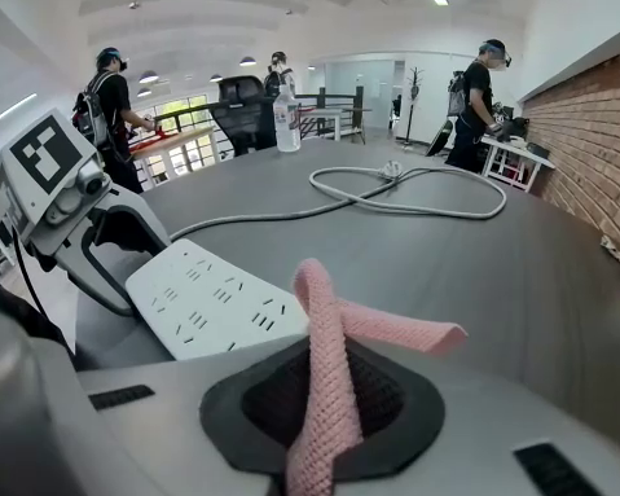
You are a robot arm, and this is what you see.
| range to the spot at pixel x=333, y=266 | 20 centimetres |
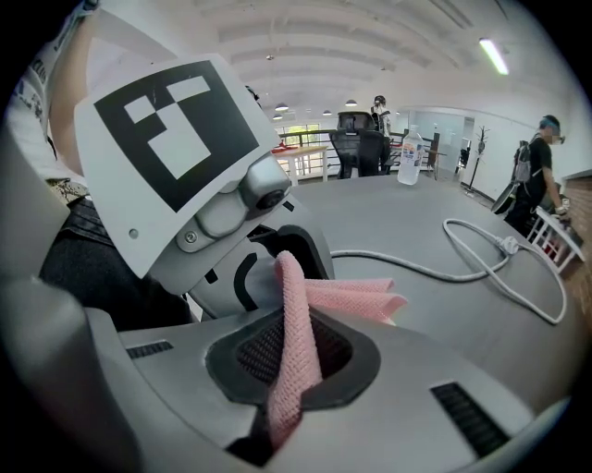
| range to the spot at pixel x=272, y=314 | 8 centimetres |
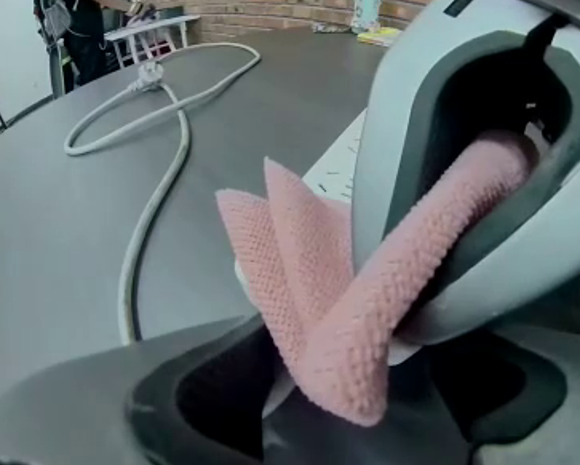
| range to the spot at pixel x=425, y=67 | 6 centimetres |
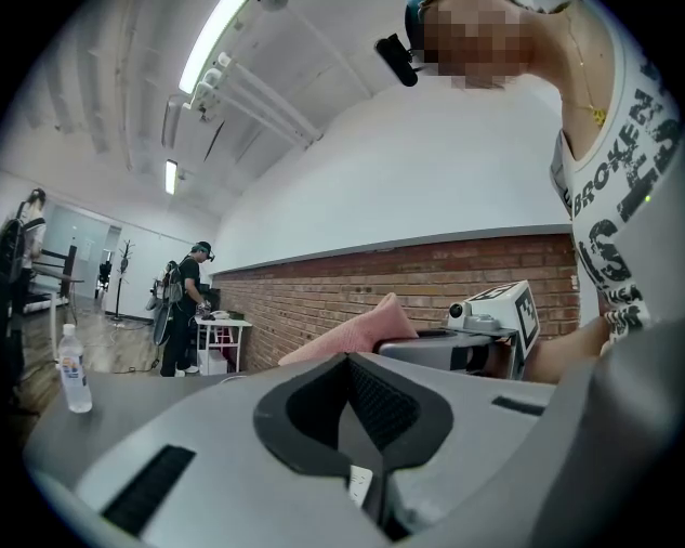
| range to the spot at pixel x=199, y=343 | 179 centimetres |
